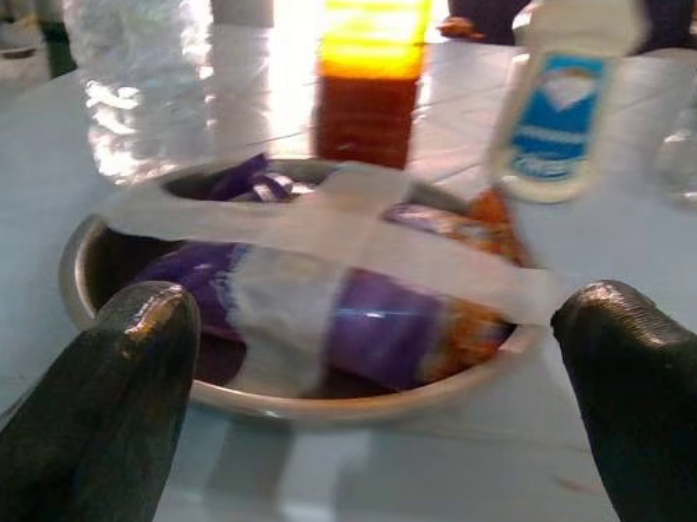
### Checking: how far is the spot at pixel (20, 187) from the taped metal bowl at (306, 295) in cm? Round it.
21 cm

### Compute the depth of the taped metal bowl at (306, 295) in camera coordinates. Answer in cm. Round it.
15 cm

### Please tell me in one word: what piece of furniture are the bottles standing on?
Table

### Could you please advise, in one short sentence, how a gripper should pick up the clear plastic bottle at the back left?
Grip it gently around its sides so the thin plastic doesn't crush.

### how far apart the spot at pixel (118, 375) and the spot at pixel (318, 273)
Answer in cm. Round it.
9 cm

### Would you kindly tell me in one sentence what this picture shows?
Two dark gripper fingers reach toward a round metal bowl holding a purple and orange packet under strips of whitish tape, with several bottles behind it on a pale table.

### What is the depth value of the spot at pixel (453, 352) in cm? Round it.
15 cm

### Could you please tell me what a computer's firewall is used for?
Blocking unwanted network traffic

